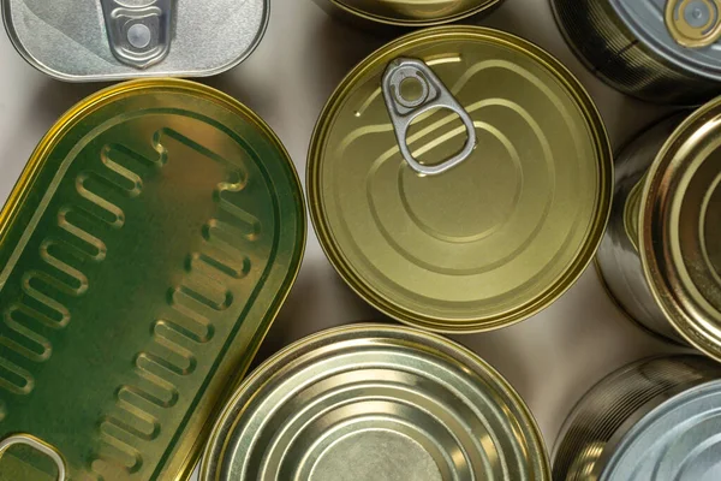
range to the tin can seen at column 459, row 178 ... 32.4 cm
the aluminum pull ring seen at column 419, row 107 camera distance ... 31.0 cm
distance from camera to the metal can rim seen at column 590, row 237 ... 32.4 cm
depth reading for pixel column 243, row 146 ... 32.7 cm
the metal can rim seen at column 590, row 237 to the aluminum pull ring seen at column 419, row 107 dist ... 6.1 cm
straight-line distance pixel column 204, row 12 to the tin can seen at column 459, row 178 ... 8.4 cm
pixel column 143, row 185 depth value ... 32.5 cm
